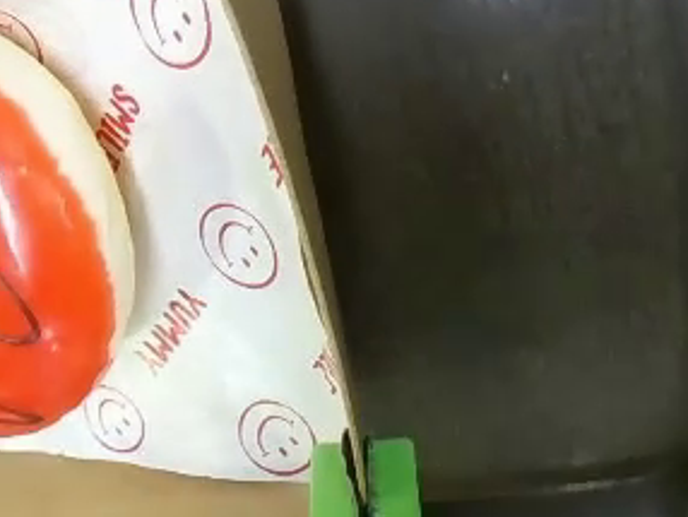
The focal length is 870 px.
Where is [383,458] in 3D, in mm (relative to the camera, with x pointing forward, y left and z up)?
(148, -7, -34)

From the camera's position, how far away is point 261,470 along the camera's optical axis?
18.8 centimetres

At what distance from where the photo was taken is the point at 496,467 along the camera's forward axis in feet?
0.724

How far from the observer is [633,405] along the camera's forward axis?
0.219 metres

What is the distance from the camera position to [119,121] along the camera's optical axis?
0.513 feet

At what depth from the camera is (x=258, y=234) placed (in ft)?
0.527

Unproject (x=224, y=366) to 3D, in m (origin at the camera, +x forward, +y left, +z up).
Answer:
(0.179, 0.024, -0.022)

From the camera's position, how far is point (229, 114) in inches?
5.99

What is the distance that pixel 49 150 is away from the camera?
141 millimetres

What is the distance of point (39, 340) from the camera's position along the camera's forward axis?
0.489 feet

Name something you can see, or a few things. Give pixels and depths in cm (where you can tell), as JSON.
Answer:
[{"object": "dark tray", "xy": [554, 18]}, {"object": "cardboard box", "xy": [239, 381], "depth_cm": 17.9}]
